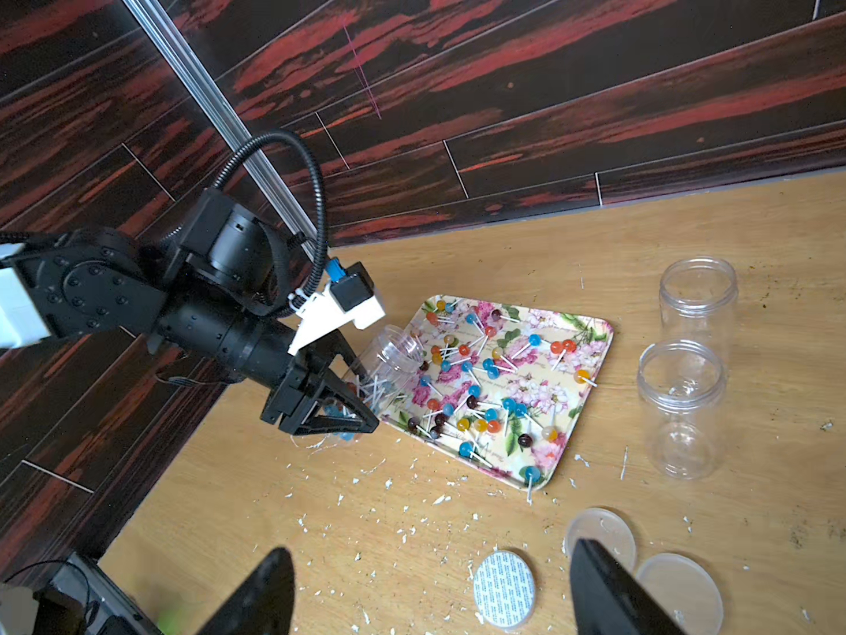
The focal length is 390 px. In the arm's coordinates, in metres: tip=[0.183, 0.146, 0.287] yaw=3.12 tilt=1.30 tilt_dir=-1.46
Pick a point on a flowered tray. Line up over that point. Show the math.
Flowered tray: pixel (603, 336)
Spot straight below the gripper: below the picture
Gap right in the picture ≈ 0.097 m
Gap up in the picture ≈ 0.301 m
Picture right, in the arm's axes = (cos(yaw), sin(yaw)) = (cos(3.12), sin(3.12)) = (-1.000, 0.022)
Picture up, in the arm's axes = (-sin(yaw), cos(yaw)) = (-0.022, -1.000)
Move = gap right · picture right + gap up · picture up = 0.097 · (-1.000, 0.022) + 0.301 · (-0.022, -1.000) = (-0.104, -0.299) m
Target = tip + move = (0.183, 0.146) + (-0.104, -0.299) = (0.079, -0.153) m
Distance to move = √((-0.104)² + (-0.299)²) = 0.317 m
Lined up before the move (within 0.02 m)? 0.317 ≥ 0.02, so no
